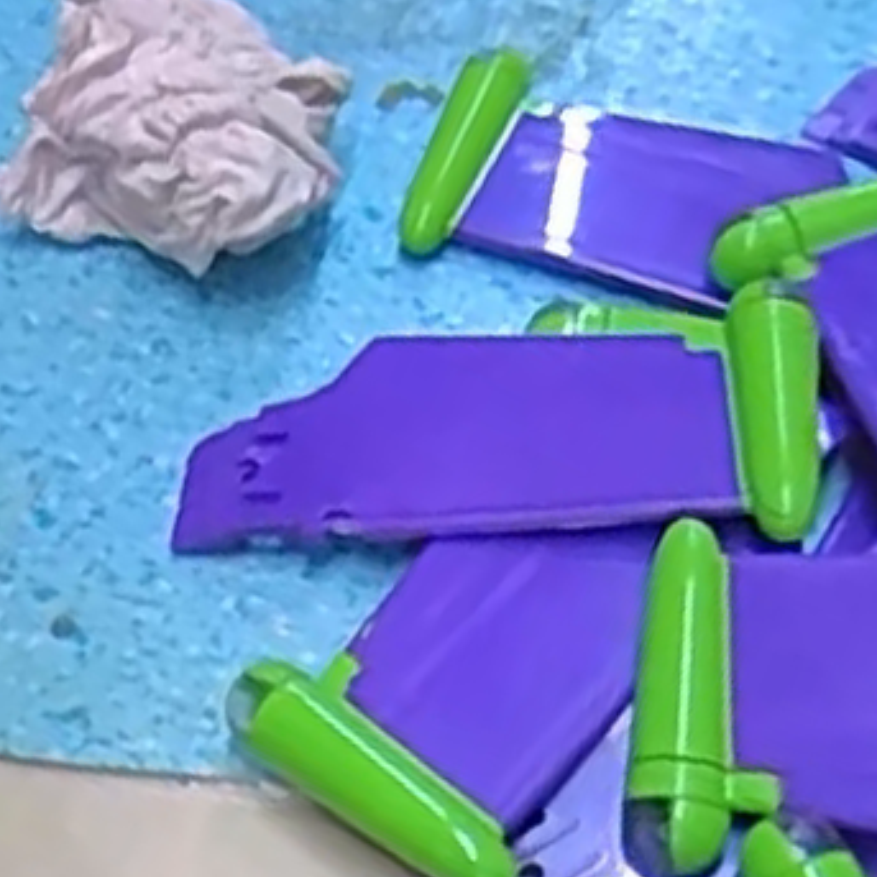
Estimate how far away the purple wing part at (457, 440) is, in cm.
24.7
